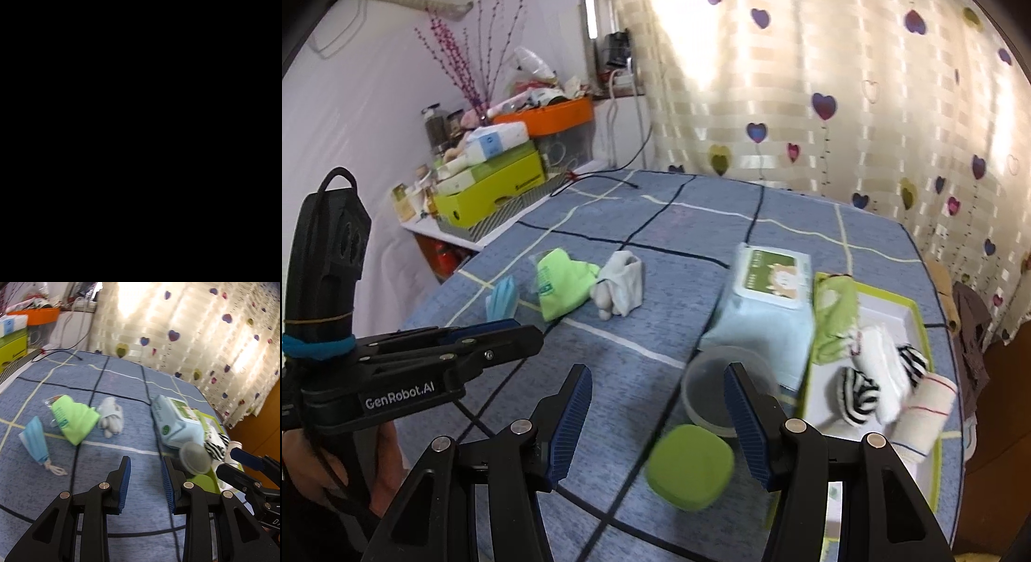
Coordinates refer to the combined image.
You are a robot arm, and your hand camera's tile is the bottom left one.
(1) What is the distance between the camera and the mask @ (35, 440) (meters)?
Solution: 0.157 m
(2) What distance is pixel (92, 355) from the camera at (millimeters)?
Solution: 505 mm
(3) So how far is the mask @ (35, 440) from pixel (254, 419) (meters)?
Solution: 1.295 m
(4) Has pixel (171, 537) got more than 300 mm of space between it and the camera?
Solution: no
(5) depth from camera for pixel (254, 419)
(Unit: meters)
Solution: 0.803 m
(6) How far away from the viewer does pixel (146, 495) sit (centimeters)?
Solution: 19.9 cm
